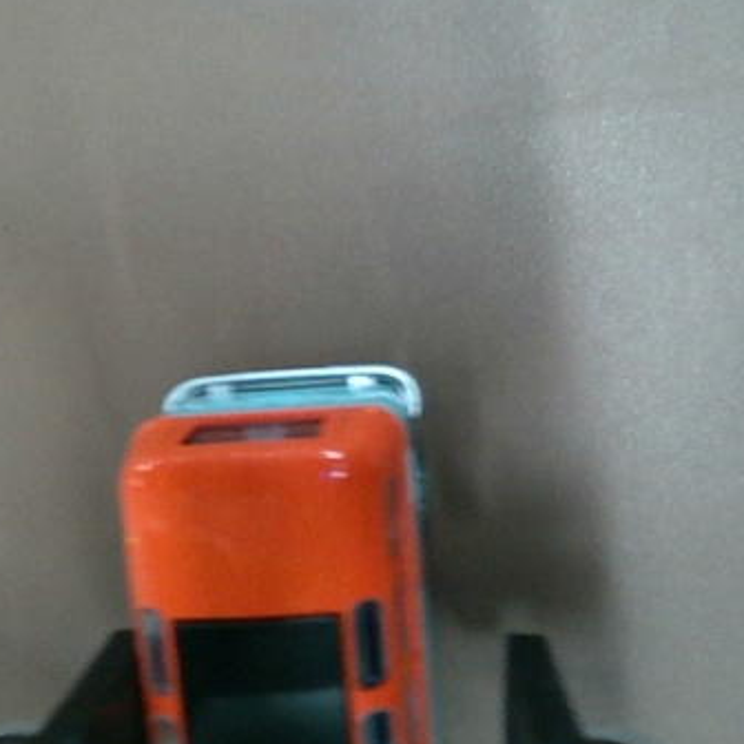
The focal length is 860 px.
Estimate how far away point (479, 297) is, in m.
0.174
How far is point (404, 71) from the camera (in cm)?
16.9
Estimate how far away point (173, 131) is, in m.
0.174
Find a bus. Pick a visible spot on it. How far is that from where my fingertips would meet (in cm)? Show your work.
Where the fingertips would meet: pixel (338, 676), depth ≈ 16.4 cm
Bus: pixel (273, 483), depth ≈ 12.4 cm
Forward = object depth - fingertip depth = 12.4 - 16.4 = -4.0 cm
Right of the fingertips ≈ -0.7 cm
Down from the fingertips ≈ -4.3 cm
Straight-line distance = √(forward² + right² + down²) = √((-4.0)² + (-0.7)² + (-4.3)²) = 5.9 cm
